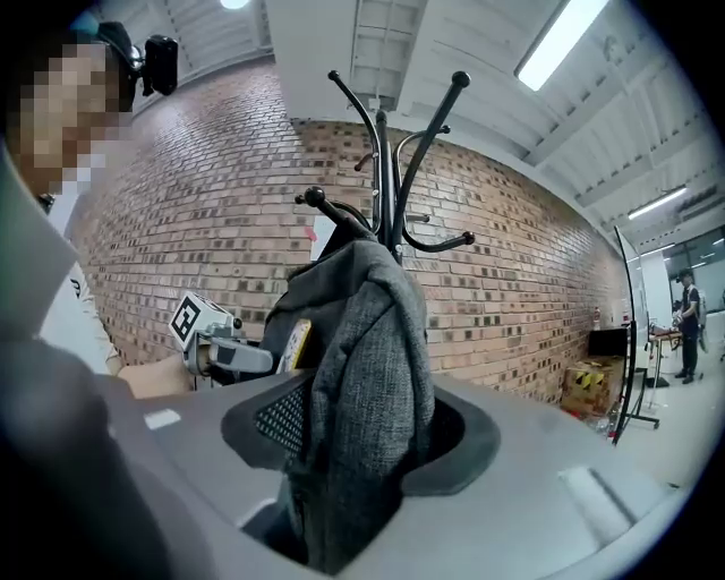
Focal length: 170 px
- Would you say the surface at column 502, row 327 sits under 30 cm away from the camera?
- No
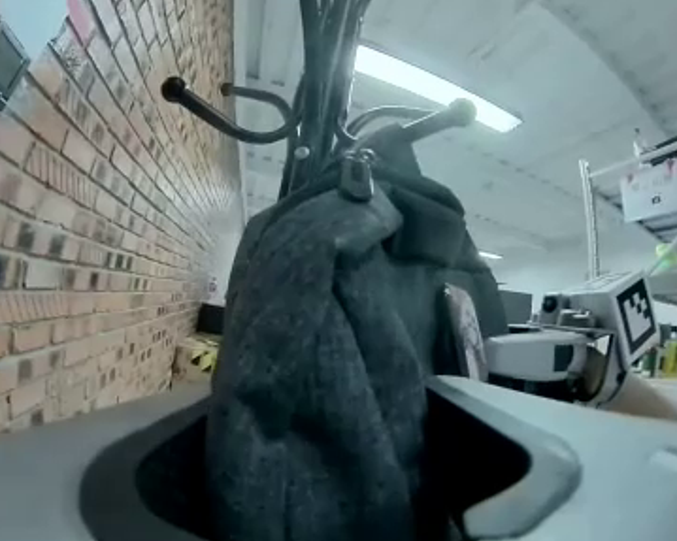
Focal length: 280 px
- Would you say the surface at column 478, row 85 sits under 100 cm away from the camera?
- No
